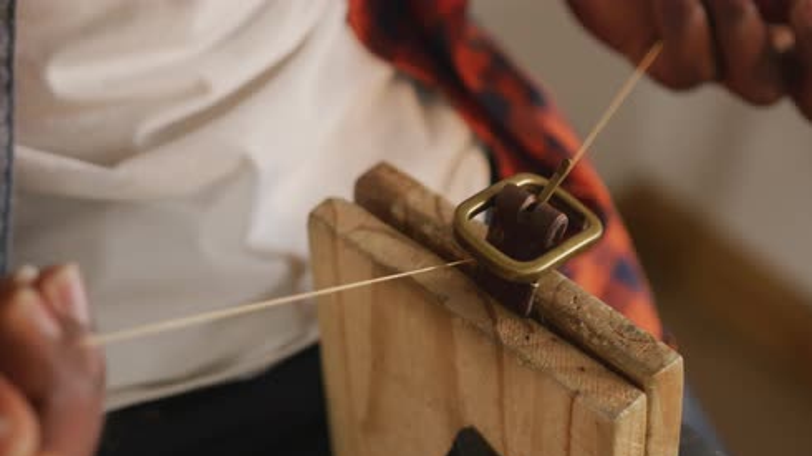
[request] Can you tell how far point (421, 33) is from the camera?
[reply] Approximately 29.6 inches
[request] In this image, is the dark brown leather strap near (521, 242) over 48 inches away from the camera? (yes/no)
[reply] No
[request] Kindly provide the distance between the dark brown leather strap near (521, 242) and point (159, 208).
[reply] Approximately 8.5 inches
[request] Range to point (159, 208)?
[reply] Approximately 26.0 inches
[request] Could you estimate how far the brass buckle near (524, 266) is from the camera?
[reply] Approximately 19.5 inches
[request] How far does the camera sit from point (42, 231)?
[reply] Approximately 26.0 inches
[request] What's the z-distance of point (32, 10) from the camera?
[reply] Approximately 23.7 inches
